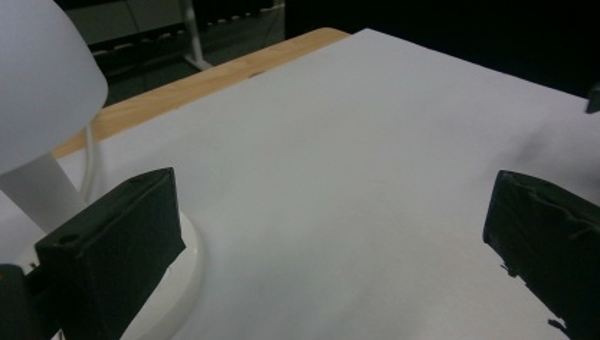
### Need the farther of the point at (x=154, y=110) and the point at (x=16, y=108) from the camera.
the point at (x=154, y=110)

### Who's farther from the camera here, the point at (x=147, y=95) or the point at (x=42, y=13)?
the point at (x=147, y=95)

### Does the camera see the shade at (x=41, y=75) at a greater distance than the point at (x=95, y=25)?
no

### What's the depth to the point at (x=128, y=38)?
1.67 m

### The point at (x=241, y=274) is how far from the camera?
0.23 m

### how far between the shade at (x=41, y=75) and the point at (x=128, y=38)
1.89 m

